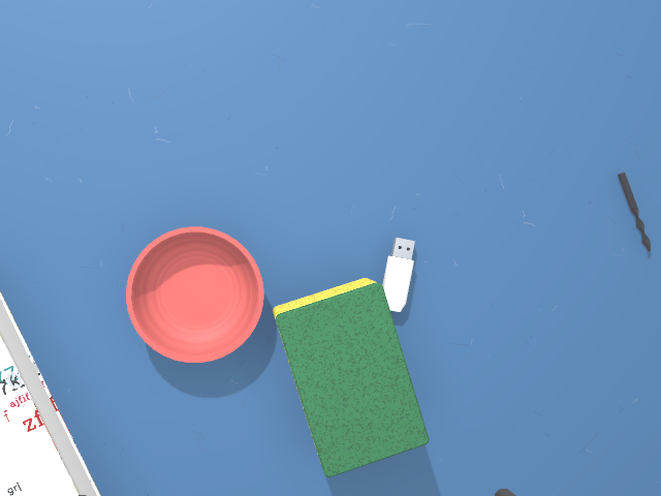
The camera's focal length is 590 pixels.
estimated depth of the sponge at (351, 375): 13 inches
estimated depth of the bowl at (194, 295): 14 inches
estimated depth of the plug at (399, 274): 14 inches
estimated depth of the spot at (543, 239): 15 inches
